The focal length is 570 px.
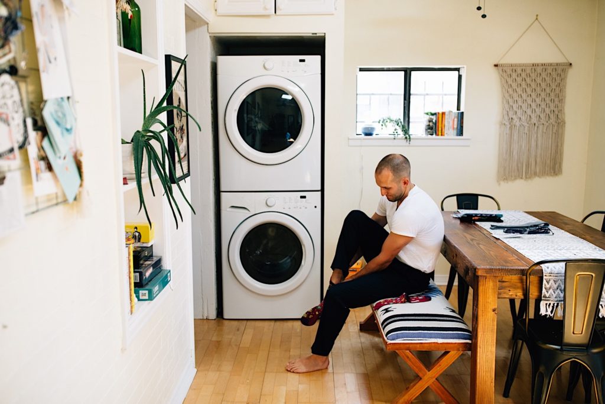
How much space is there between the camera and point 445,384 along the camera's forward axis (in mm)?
2938

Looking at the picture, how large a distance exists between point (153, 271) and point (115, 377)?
0.53m

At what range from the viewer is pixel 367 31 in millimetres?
4551

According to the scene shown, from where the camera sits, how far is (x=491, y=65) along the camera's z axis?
459 centimetres

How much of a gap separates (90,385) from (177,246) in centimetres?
110

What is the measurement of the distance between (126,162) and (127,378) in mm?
746

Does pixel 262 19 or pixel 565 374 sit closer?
pixel 565 374

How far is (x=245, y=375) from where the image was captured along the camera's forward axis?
10.0ft

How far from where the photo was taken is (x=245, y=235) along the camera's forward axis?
12.5 feet

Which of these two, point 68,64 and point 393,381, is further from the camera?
point 393,381

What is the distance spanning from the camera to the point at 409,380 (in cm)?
302

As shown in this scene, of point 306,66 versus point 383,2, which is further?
point 383,2

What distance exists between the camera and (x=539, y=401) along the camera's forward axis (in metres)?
2.40

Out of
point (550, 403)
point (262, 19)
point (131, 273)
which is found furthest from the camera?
point (262, 19)

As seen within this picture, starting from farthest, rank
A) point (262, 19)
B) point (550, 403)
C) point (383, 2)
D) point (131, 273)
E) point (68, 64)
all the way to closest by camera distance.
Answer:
point (383, 2) → point (262, 19) → point (550, 403) → point (131, 273) → point (68, 64)

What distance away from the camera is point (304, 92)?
3.69 m

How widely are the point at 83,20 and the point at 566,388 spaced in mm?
2747

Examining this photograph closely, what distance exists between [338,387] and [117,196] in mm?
1664

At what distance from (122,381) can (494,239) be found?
1971 millimetres

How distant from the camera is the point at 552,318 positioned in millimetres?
2648

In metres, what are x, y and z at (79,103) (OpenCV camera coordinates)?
(-0.59, -0.26, 1.53)

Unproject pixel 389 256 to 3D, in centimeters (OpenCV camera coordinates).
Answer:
(44, 28, 294)

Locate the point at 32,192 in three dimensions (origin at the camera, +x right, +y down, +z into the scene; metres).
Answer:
(-0.59, -0.02, 1.25)
